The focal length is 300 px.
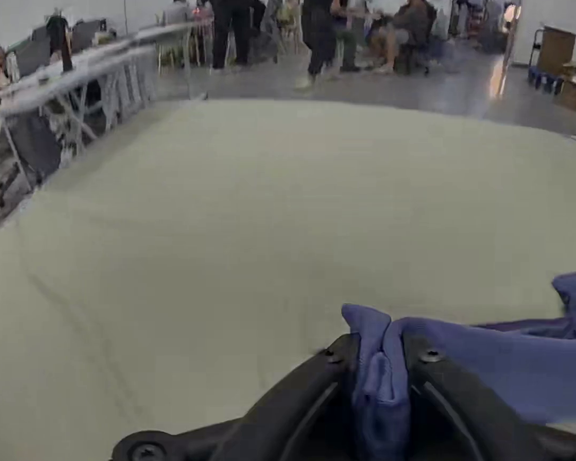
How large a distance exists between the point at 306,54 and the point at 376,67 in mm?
1427

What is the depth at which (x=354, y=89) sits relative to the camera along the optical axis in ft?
10.107

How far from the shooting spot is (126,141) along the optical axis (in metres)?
0.884

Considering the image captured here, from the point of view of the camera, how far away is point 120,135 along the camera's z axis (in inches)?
36.62

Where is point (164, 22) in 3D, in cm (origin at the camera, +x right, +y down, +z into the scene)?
(-206.0, -291.7, 363.7)

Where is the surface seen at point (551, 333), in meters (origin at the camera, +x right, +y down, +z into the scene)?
(0.338, 0.153, 0.282)

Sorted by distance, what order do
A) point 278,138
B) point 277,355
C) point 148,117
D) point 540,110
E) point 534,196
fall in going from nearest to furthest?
1. point 277,355
2. point 534,196
3. point 278,138
4. point 148,117
5. point 540,110

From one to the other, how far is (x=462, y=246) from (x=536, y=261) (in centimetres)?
14.1

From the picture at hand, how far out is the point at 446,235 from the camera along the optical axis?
462 millimetres

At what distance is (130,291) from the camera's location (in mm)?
438

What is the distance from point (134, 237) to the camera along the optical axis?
0.531 meters

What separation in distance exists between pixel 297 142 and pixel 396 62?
371.1 centimetres

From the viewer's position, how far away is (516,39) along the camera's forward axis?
4.358 metres

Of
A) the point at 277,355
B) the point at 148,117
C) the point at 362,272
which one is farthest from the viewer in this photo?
the point at 148,117

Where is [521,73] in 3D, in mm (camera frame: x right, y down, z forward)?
(4571, -3251, 4248)

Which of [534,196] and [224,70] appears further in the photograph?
[224,70]

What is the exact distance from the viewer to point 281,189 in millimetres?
608

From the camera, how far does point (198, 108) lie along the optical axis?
1049 millimetres

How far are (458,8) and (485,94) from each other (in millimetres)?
3372

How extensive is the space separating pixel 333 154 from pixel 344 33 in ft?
11.252

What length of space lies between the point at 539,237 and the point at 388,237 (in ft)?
0.984

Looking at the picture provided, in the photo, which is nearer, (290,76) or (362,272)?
(362,272)

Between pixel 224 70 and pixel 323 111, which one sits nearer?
pixel 323 111
